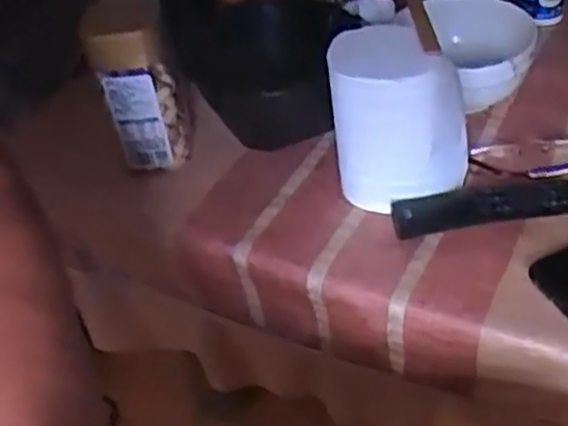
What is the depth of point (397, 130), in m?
0.575
